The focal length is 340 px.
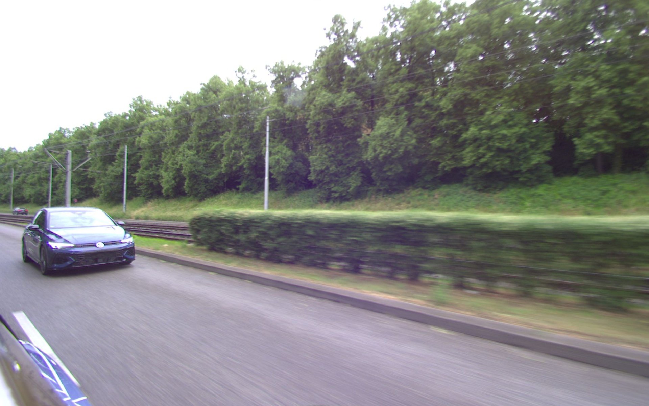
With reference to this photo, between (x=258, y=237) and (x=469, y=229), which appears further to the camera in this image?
(x=258, y=237)

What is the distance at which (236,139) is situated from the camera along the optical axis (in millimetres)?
41402

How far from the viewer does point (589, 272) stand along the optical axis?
15.0 ft

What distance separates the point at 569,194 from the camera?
71.6 ft

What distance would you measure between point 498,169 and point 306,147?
1129 inches

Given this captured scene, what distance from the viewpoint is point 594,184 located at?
868 inches

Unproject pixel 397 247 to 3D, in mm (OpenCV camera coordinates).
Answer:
(1444, 829, 6291)

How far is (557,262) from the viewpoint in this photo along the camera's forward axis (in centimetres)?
470

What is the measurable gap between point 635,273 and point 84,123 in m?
86.8

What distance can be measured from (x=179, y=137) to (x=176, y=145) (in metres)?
1.56

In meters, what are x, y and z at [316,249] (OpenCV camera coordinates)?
(-0.07, 1.03, 7.56)

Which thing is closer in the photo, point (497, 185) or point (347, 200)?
point (497, 185)

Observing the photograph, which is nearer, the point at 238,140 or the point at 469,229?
the point at 469,229

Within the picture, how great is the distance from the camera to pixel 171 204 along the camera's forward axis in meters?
46.5

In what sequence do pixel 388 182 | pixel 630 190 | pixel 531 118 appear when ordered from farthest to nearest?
pixel 388 182 → pixel 531 118 → pixel 630 190

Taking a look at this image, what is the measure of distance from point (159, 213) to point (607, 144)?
149ft

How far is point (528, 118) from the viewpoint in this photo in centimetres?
2488

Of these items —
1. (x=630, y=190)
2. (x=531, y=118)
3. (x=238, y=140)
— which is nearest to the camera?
(x=630, y=190)

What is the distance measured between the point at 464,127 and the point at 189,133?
38.3 meters

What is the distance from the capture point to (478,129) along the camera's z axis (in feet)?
81.3

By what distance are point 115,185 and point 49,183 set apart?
32235 mm

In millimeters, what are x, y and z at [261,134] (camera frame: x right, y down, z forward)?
(-7242, -8209, 42328)

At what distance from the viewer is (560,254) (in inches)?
184
